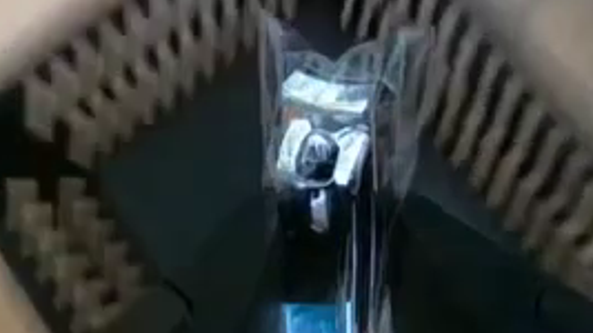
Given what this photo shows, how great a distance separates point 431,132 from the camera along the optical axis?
19.3 centimetres

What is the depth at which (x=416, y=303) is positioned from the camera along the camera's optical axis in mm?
89

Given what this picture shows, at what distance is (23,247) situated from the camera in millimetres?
149

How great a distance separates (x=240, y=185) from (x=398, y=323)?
102 millimetres

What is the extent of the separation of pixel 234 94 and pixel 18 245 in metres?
0.073

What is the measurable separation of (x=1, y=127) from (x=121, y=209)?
45mm

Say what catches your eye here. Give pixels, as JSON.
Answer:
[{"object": "clear-wrapped blue razor", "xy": [320, 152]}]

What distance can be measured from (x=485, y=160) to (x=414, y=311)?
0.326ft

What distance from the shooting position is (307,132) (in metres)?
0.101

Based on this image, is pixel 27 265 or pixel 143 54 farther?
pixel 143 54

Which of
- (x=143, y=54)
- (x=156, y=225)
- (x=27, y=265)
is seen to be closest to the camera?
(x=27, y=265)

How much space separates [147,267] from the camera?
7.46 inches

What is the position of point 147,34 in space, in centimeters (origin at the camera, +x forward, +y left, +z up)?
(16.7, 3.5, 3.1)

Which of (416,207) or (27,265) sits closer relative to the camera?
(416,207)

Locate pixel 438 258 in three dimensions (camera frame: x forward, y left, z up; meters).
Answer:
(0.082, -0.016, -0.010)

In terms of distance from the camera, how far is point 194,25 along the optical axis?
0.176 metres

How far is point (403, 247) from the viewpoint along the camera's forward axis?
0.092 m

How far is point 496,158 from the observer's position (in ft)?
0.583
